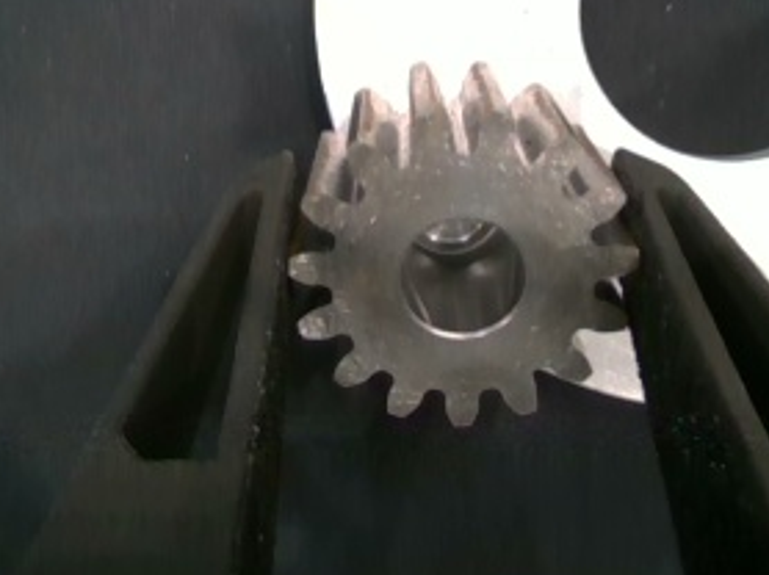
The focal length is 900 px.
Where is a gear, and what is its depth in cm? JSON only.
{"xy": [460, 197], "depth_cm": 10.3}
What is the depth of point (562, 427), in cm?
16.7
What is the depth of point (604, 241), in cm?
10.5
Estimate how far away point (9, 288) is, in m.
0.17
